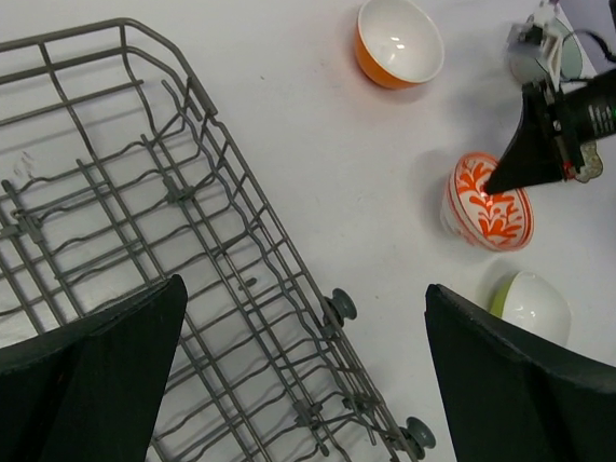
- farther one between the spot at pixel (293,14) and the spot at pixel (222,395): spot at pixel (293,14)
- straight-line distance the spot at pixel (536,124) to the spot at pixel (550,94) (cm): 3.3
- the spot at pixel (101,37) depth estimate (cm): 41.0
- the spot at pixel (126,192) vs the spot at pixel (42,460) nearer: spot at pixel (42,460)
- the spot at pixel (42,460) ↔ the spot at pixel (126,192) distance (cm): 33.9
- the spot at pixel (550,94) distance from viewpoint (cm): 39.3
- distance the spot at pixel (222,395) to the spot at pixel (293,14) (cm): 42.8
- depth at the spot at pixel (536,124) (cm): 41.7
